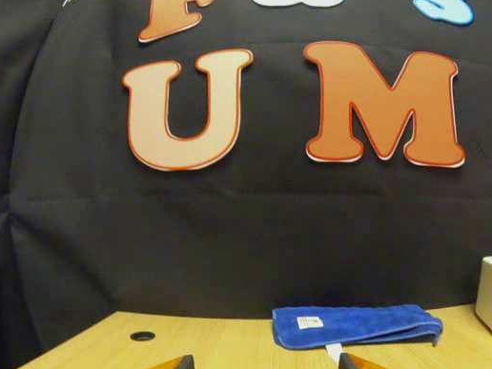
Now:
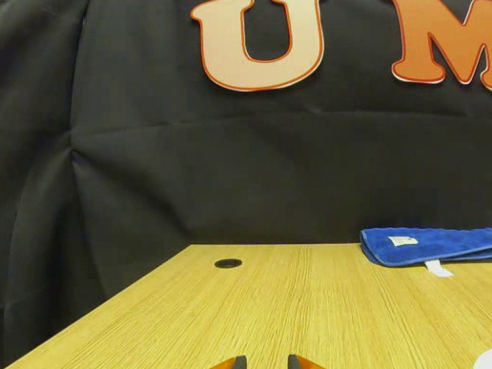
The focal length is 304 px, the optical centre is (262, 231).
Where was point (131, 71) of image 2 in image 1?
[65, 141]
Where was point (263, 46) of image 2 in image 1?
[183, 121]
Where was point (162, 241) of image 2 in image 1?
[90, 307]
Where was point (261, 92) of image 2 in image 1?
[179, 172]
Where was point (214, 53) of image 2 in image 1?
[138, 127]
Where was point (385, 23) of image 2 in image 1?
[307, 93]
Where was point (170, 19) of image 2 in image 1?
[106, 81]
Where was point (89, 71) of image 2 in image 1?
[29, 135]
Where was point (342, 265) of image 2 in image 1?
[246, 345]
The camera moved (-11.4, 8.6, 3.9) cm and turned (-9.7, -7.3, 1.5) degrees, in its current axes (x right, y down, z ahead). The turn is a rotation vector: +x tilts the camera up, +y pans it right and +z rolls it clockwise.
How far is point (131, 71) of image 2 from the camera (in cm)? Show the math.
Same point in image 1: (65, 141)
Lens distortion: too large to triangulate
Depth ~ 61.2 cm
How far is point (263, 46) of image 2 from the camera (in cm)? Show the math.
Same point in image 1: (183, 121)
Lens distortion: too large to triangulate
Depth ~ 58.9 cm
